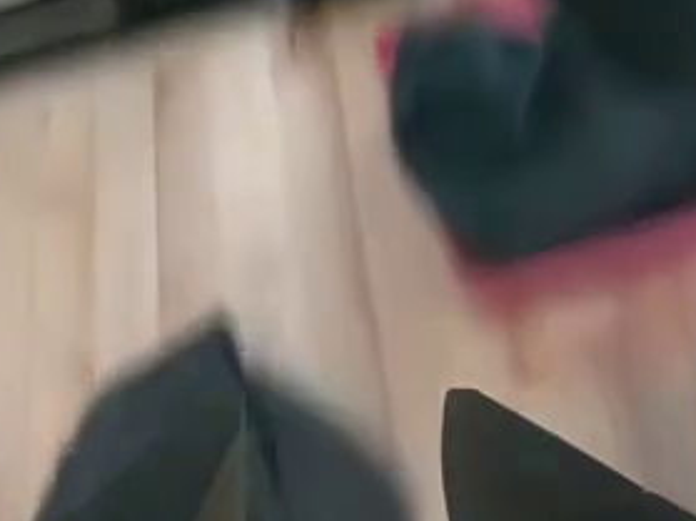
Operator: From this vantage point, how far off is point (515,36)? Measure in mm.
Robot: Looks like 454 mm.
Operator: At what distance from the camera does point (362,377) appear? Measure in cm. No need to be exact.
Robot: 48 cm, roughly.
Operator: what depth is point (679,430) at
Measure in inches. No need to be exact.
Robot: That's 17 in.
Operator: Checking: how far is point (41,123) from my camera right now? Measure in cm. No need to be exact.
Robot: The depth is 62 cm.
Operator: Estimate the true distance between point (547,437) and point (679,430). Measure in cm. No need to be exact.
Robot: I'd say 38 cm.
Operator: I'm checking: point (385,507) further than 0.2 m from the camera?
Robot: Yes.
